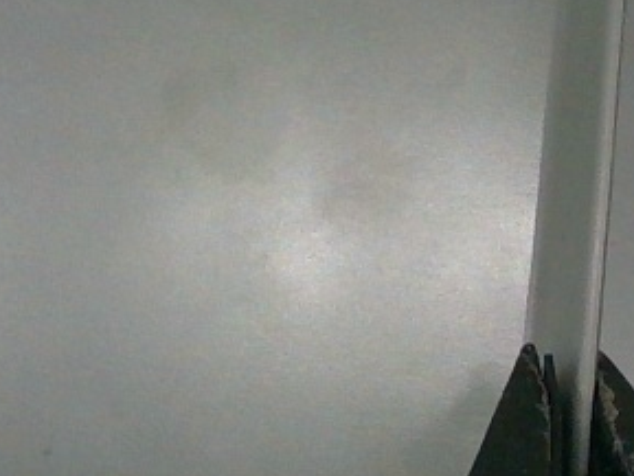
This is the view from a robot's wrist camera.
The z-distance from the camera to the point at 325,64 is 5.0 in.
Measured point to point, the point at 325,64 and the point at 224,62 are 0.6 in apart.
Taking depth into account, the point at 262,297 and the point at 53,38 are 2.2 in apart.
